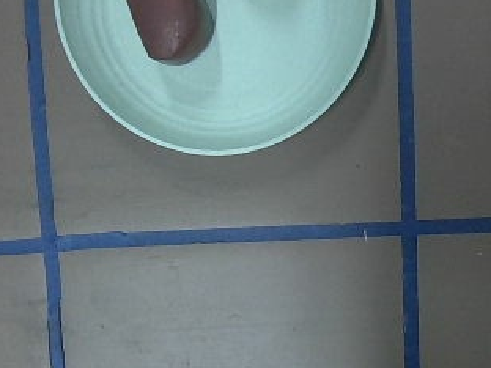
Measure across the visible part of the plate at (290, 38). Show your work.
Physical span ≈ 19.5 cm
Edge pixels: (59, 24), (372, 24)
Apparent span = 372 - 59 = 313 px
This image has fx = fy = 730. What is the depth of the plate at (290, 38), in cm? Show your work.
Depth = focal length * physical span / apparent span = 730 * 19.5 / 313 = 45.5 cm
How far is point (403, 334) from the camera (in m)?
0.49
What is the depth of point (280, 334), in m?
0.49
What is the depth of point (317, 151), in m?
0.48
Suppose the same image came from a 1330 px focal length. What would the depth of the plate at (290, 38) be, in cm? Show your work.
Depth = focal length * physical span / apparent span = 1330 * 19.5 / 313 = 82.9 cm
